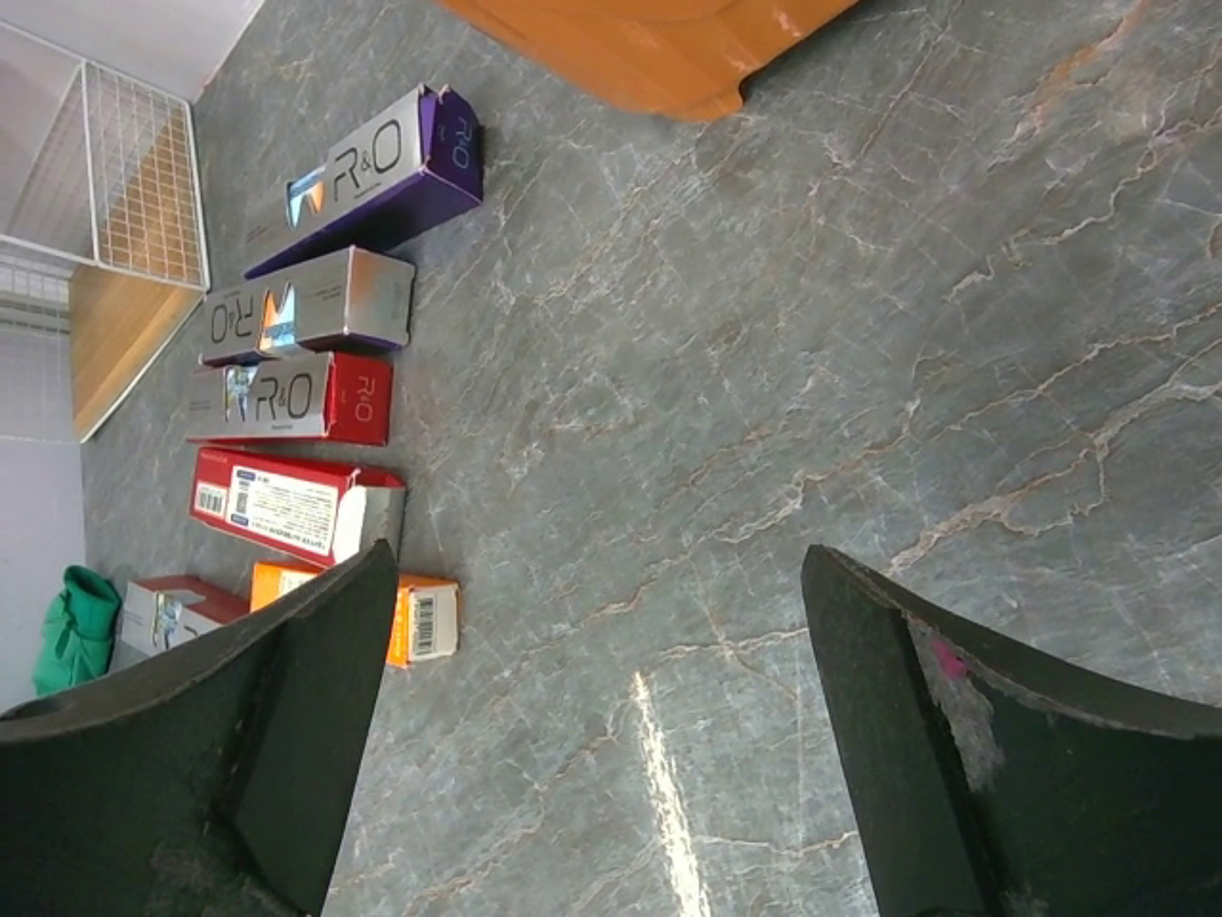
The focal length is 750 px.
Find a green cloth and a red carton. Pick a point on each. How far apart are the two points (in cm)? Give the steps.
Green cloth: at (79, 629), depth: about 66.9 cm
Red carton: at (316, 511), depth: about 40.4 cm
Offset in the image plane: about 34.4 cm
Depth offset = 66.9 - 40.4 = 26.5 cm
Straight-line distance = sqrt(offset in the image plane^2 + depth offset^2) = sqrt(34.4^2 + 26.5^2) = 43.4 cm
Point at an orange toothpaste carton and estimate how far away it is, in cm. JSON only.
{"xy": [426, 610], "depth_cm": 36.4}
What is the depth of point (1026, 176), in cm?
23.2
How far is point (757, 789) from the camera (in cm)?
27.2
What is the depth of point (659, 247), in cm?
32.0
